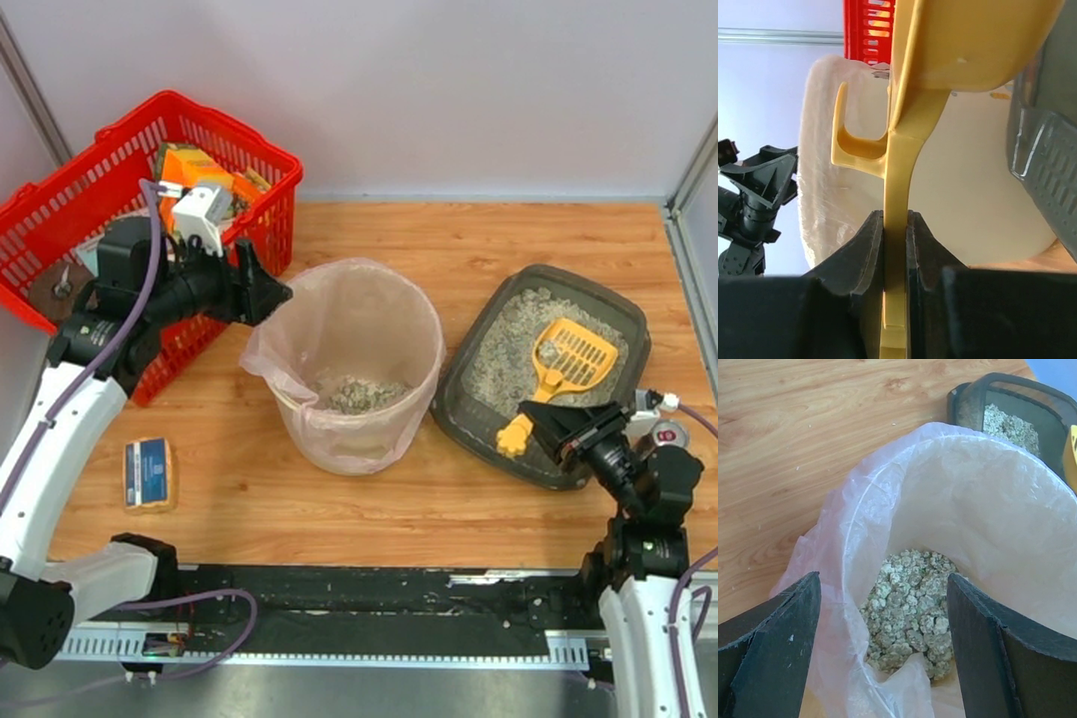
The distance from the fingertips to the liner at pixel (1012, 531) is 0.221 m.
